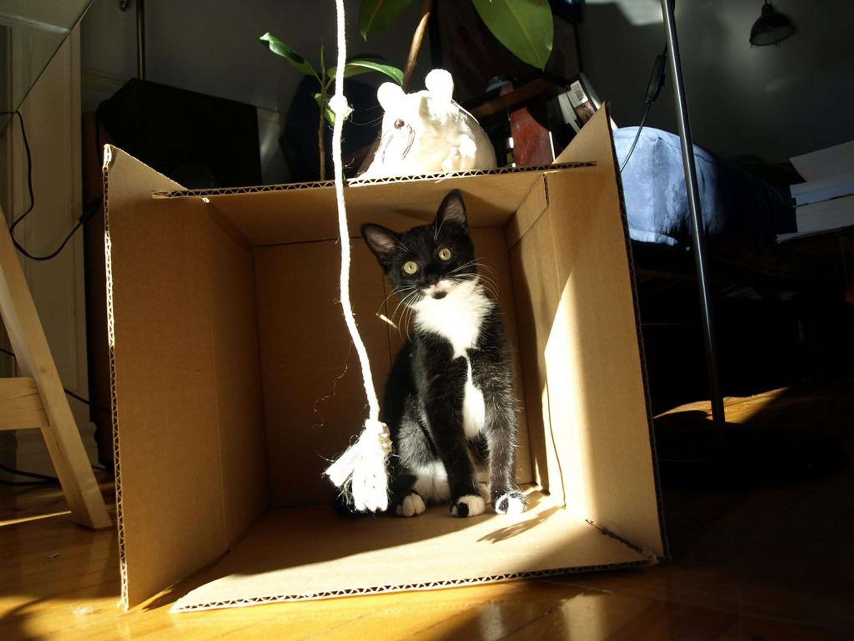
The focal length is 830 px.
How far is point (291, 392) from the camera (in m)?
1.03
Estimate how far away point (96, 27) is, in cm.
154.6
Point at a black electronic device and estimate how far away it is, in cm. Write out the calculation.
Position in the image: (184, 134)
Opposite edges: (99, 105), (259, 160)
Size in the image = √((259 - 99)² + (160 - 105)²) = 169 px
True size ≈ 28.3 cm
Depth = focal length × true size / size in the image = 830 × 28.3 / 169 = 139.0 cm
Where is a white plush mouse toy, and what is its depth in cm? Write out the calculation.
Position in the image: (428, 132)
Opposite edges: (383, 125), (491, 144)
Size in the image = √((491 - 383)² + (144 - 125)²) = 110 px
True size ≈ 11.7 cm
Depth = focal length × true size / size in the image = 830 × 11.7 / 110 = 88.3 cm
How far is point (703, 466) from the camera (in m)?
0.90
